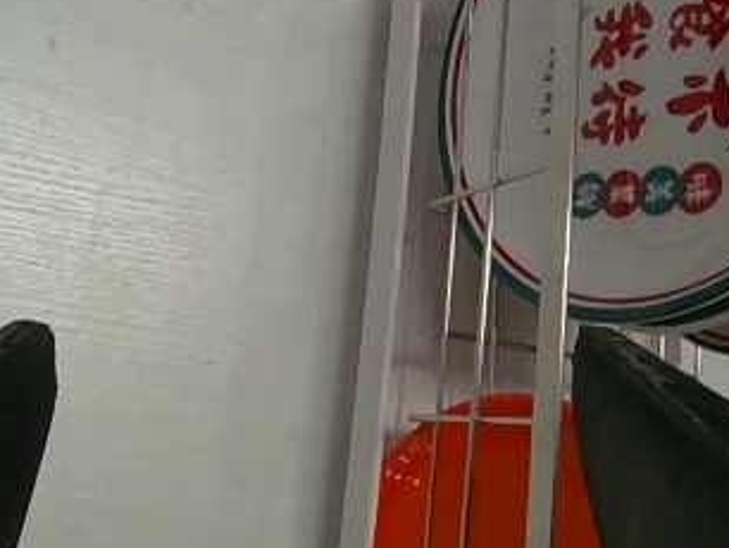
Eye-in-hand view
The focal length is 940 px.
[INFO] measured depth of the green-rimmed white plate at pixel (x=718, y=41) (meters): 0.33
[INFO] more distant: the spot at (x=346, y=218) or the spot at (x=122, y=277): spot at (x=346, y=218)
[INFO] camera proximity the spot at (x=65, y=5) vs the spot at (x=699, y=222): spot at (x=699, y=222)
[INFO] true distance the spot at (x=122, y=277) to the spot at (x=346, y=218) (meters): 0.11
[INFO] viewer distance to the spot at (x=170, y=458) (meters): 0.38
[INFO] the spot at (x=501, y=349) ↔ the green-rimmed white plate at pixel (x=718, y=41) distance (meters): 0.18
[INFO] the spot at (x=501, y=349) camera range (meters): 0.45
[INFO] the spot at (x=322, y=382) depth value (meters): 0.41
